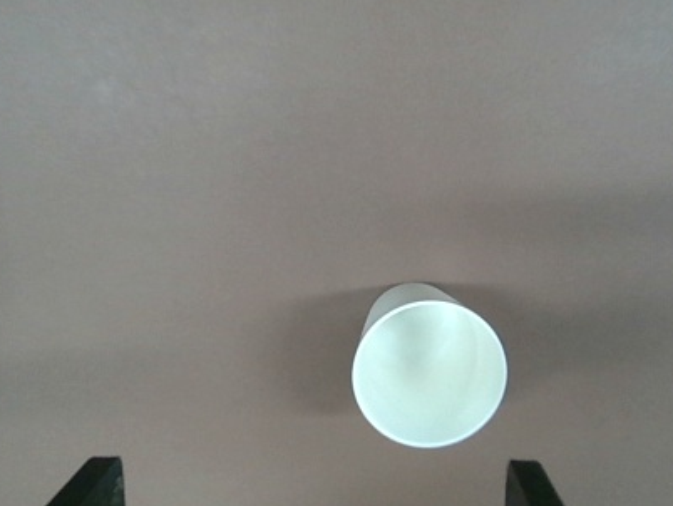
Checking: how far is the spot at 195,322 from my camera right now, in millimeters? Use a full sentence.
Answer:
The spot at 195,322 is at a depth of 405 mm.
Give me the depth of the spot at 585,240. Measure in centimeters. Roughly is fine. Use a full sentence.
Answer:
Along the camera's viewing axis, the spot at 585,240 is 39 cm out.
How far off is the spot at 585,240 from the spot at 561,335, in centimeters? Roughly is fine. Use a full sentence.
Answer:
distance from the spot at 561,335 to the spot at 585,240 is roughly 6 cm
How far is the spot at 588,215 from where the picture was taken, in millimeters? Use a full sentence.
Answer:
From the viewpoint of this photo, the spot at 588,215 is 388 mm away.
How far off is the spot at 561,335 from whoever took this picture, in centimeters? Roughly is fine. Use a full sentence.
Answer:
The estimated depth of the spot at 561,335 from the camera is 40 cm.
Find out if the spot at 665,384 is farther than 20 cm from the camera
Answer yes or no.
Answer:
Yes
